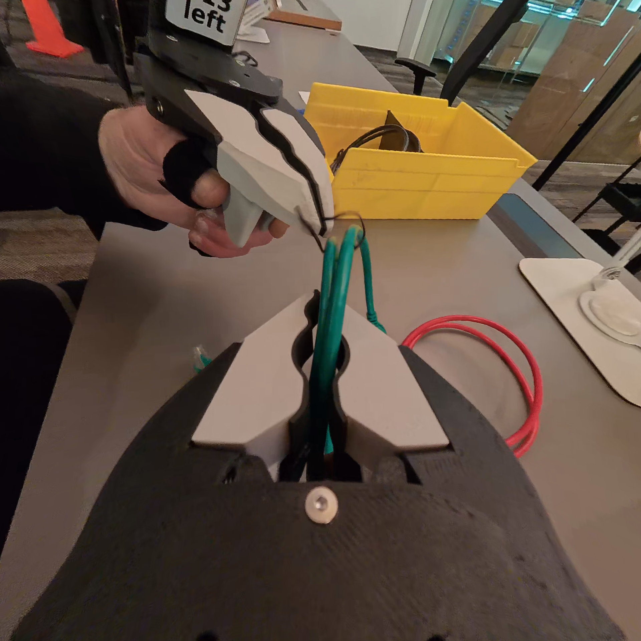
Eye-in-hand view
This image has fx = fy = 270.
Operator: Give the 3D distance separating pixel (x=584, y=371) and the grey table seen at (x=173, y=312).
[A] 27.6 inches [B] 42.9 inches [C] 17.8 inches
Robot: C
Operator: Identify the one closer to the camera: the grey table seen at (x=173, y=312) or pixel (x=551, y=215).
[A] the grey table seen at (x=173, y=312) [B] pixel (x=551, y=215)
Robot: A
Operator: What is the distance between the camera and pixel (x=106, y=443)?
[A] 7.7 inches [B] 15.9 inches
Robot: A
